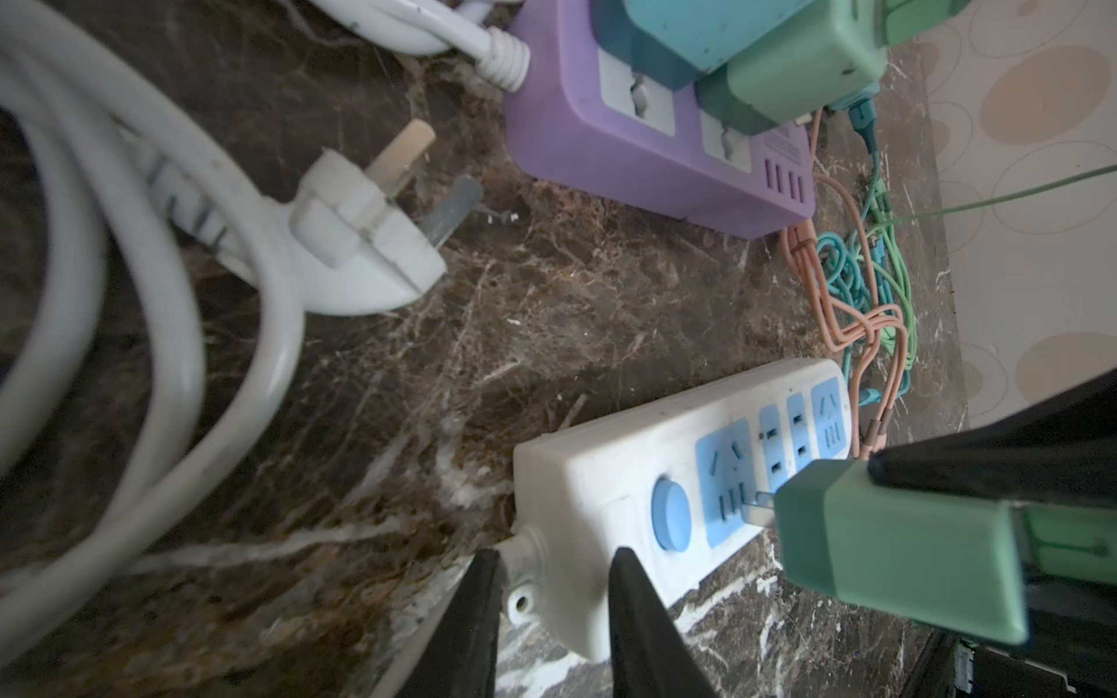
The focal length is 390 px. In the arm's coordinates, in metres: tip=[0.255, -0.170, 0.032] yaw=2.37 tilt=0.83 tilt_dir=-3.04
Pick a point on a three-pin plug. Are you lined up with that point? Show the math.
Three-pin plug: at (362, 242)
Going straight down, the gripper lands at: (528, 562)
Gap right in the picture ≈ -0.046 m
Gap up in the picture ≈ 0.067 m
Picture right, in the arm's axes = (cos(yaw), sin(yaw)) = (cos(2.37), sin(2.37)) = (-0.717, 0.697)
Picture up, in the arm's axes = (-sin(yaw), cos(yaw)) = (-0.697, -0.717)
Move = gap right × picture right + gap up × picture up = -0.046 × (-0.717, 0.697) + 0.067 × (-0.697, -0.717) = (-0.014, -0.080) m
New position = tip + move = (0.255, -0.170) + (-0.014, -0.080) = (0.241, -0.250) m
Length of the move = √((-0.014)² + (-0.080)²) = 0.081 m
Lined up (within 0.02 m)? 0.081 ≥ 0.02, so no
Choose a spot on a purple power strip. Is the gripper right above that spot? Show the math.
Purple power strip: at (635, 152)
Going straight down, the gripper lands at: (528, 562)
Gap right in the picture ≈ 0.031 m
Gap up in the picture ≈ 0.112 m
Picture right, in the arm's axes = (cos(yaw), sin(yaw)) = (cos(2.37), sin(2.37)) = (-0.717, 0.697)
Picture up, in the arm's axes = (-sin(yaw), cos(yaw)) = (-0.697, -0.717)
Move = gap right × picture right + gap up × picture up = 0.031 × (-0.717, 0.697) + 0.112 × (-0.697, -0.717) = (-0.100, -0.059) m
New position = tip + move = (0.255, -0.170) + (-0.100, -0.059) = (0.155, -0.229) m
Length of the move = √((-0.100)² + (-0.059)²) = 0.116 m
Lined up (within 0.02 m)? 0.116 ≥ 0.02, so no
